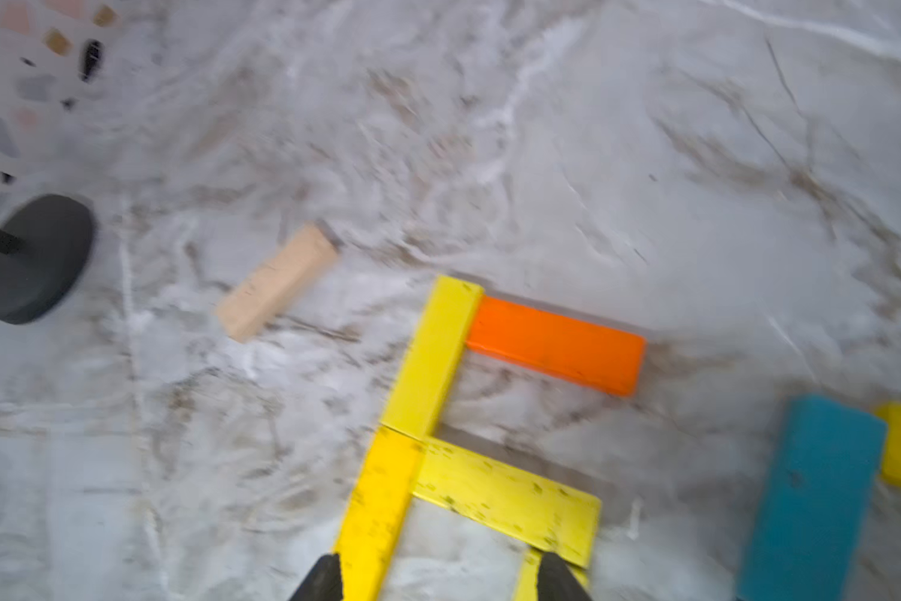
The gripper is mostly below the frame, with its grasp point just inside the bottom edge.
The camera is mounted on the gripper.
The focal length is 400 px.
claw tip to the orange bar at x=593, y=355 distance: 6 inches
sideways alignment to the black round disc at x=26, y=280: left 14 inches
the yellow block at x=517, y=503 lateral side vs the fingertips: right
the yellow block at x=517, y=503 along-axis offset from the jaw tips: 3 inches
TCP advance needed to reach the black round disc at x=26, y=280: 10 inches
